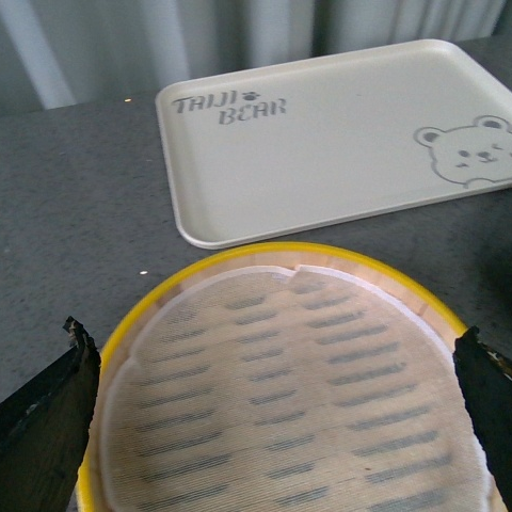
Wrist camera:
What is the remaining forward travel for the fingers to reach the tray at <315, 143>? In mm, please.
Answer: That'd be 389 millimetres.
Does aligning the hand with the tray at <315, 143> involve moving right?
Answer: yep
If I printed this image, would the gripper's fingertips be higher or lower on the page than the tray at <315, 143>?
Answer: In the image, the gripper's fingertips appear lower than the tray at <315, 143>.
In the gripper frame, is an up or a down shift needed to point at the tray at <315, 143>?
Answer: Move down.
